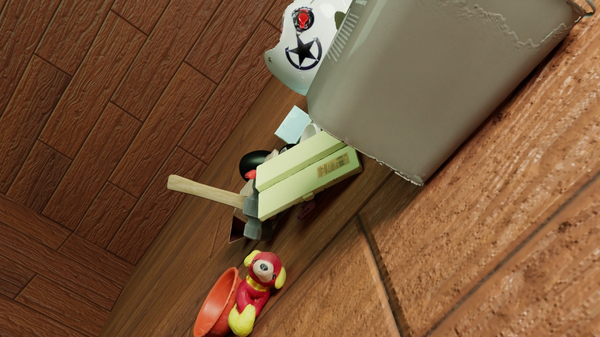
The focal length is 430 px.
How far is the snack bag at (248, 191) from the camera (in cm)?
93.5
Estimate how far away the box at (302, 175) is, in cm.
71.0
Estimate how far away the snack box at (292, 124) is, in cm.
96.6
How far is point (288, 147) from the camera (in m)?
0.759
